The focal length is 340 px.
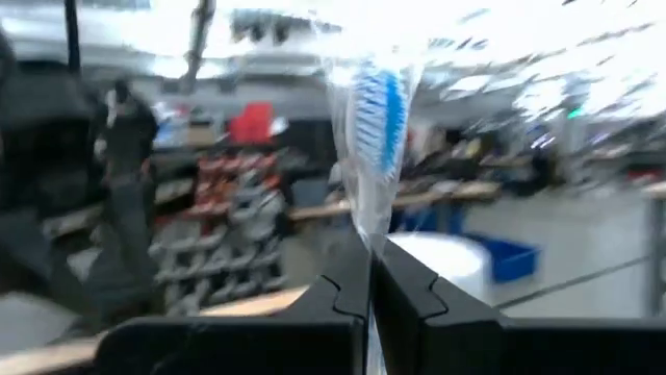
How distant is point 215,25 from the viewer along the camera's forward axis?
3391mm

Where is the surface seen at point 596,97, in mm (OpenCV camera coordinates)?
(3075, -1078, 3906)

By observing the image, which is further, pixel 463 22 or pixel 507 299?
pixel 463 22

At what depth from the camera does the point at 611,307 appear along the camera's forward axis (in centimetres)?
222.1

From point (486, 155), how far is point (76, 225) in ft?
15.263

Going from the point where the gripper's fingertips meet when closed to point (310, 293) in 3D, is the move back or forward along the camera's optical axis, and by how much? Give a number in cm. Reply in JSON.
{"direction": "back", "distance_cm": 4.2}

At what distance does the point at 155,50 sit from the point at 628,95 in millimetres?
5099

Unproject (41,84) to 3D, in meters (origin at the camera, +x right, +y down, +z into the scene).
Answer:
(-0.170, -0.060, 0.193)

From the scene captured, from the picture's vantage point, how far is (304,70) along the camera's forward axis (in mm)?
3798

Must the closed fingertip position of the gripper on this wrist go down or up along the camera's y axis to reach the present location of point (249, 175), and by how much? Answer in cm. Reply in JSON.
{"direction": "up", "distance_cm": 10.4}

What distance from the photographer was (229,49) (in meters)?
3.502

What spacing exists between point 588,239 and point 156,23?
5040mm

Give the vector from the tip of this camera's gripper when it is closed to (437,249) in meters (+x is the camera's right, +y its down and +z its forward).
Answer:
(0.067, 0.027, 0.145)

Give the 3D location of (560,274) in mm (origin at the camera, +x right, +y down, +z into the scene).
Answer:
(1917, 724, 2833)

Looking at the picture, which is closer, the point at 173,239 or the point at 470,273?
the point at 470,273

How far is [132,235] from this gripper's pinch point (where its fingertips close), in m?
0.175

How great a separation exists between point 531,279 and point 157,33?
4.071 meters

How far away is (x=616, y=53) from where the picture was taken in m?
3.737

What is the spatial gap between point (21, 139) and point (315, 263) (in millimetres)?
2932

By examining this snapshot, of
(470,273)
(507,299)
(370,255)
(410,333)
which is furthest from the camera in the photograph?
(507,299)

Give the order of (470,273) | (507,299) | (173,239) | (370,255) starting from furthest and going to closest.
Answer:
(507,299) → (173,239) → (470,273) → (370,255)

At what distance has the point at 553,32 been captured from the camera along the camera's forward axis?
3824mm

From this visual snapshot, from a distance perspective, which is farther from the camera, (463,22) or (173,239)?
(463,22)

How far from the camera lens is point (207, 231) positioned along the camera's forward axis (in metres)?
1.996

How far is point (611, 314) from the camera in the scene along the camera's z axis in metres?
2.148

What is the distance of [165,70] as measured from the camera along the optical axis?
3.306 meters

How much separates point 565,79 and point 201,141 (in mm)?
4209
